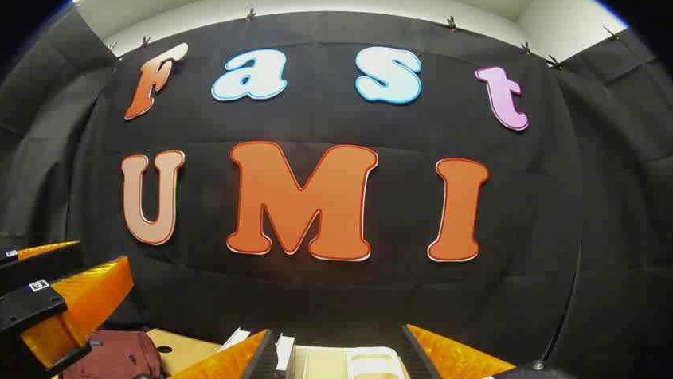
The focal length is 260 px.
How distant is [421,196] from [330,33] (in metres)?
0.672

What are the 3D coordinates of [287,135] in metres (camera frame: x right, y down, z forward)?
(-0.124, -0.158, 0.636)

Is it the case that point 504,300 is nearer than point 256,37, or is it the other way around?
point 504,300

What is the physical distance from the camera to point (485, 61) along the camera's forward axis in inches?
27.50

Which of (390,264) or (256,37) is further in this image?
(256,37)

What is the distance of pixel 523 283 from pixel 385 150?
2.073 ft

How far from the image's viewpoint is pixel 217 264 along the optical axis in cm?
60.5

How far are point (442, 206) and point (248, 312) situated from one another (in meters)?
0.617

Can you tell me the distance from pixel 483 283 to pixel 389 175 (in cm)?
44.6

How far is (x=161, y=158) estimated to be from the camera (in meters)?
0.621

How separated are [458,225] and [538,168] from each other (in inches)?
14.95

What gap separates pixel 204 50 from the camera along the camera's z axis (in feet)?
2.350

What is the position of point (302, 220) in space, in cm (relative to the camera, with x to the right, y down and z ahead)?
(-8.1, 8.1, 59.7)

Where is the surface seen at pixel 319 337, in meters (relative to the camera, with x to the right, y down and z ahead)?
(-0.046, 0.478, 0.618)

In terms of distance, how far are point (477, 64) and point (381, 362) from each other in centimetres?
102.1

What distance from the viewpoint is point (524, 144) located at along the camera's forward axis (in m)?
0.636

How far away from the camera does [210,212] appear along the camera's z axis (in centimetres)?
61.0

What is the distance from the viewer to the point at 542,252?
1.970 ft

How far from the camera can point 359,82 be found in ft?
2.191

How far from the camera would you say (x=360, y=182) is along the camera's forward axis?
60.0cm

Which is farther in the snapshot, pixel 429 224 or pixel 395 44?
pixel 395 44
